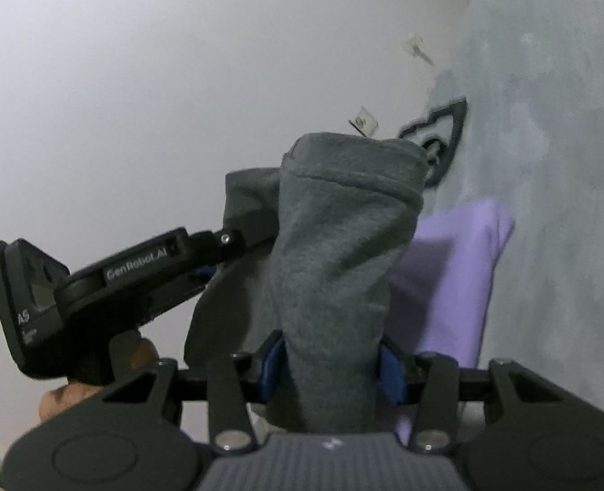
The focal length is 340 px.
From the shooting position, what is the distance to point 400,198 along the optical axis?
4.83 inches

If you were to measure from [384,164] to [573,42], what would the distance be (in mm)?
299

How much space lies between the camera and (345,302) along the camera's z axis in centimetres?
11.8

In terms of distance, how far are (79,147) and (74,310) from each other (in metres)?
0.817

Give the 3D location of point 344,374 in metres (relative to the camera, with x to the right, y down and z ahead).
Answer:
(0.015, 0.046, 0.113)

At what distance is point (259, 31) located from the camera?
3.024 ft

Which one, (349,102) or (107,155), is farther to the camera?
(349,102)

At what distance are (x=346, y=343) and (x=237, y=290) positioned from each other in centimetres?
11.2

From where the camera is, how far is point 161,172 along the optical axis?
82.1cm

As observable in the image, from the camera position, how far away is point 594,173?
0.146m

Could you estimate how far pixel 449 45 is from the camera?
129.9cm

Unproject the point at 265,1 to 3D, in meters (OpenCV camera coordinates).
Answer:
(-0.146, -0.845, 0.929)

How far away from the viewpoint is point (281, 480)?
4.4 centimetres

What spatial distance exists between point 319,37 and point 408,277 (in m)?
1.104

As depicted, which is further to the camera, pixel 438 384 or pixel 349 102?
pixel 349 102

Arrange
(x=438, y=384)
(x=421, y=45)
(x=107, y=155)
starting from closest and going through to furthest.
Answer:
(x=438, y=384)
(x=107, y=155)
(x=421, y=45)

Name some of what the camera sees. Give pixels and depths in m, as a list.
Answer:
- lilac cloth (452, 267): 0.179 m

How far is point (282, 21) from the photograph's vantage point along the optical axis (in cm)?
95.4
